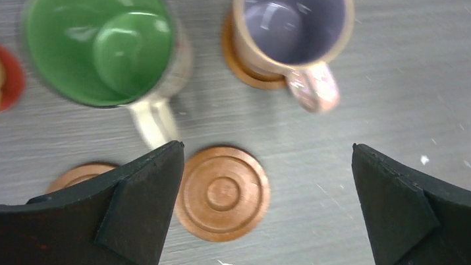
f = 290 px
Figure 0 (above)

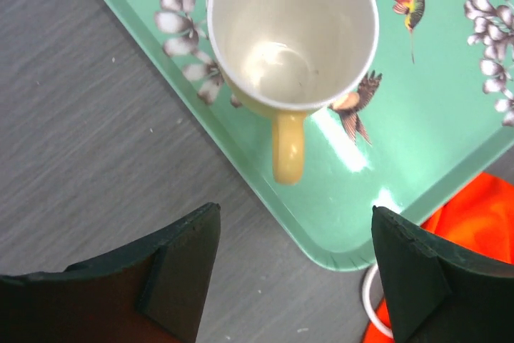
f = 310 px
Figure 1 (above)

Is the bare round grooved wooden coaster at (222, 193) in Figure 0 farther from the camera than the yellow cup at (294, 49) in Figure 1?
yes
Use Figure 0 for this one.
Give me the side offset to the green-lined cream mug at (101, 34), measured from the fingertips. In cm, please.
16.6 centimeters to the left
